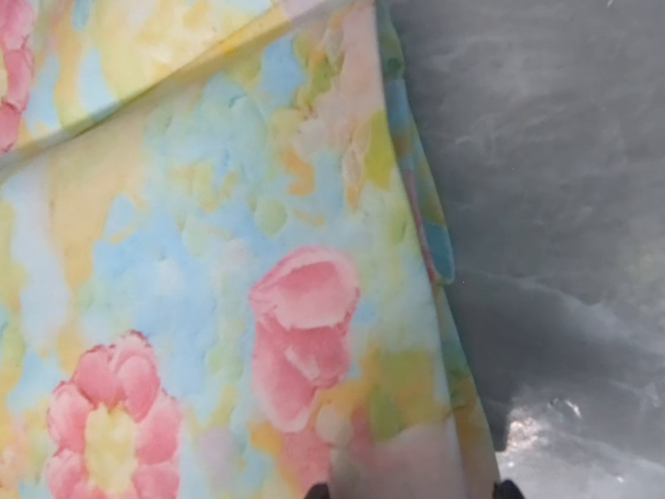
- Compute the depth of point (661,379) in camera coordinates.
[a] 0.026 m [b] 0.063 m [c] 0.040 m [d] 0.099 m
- d
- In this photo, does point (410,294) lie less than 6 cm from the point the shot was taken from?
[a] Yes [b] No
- b
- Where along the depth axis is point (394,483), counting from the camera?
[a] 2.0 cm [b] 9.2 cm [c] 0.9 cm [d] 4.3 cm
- b
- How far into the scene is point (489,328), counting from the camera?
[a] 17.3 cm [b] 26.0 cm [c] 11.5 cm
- c
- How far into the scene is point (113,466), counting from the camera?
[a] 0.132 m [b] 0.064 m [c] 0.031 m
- a
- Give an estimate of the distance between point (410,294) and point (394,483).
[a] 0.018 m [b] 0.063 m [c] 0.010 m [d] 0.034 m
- d
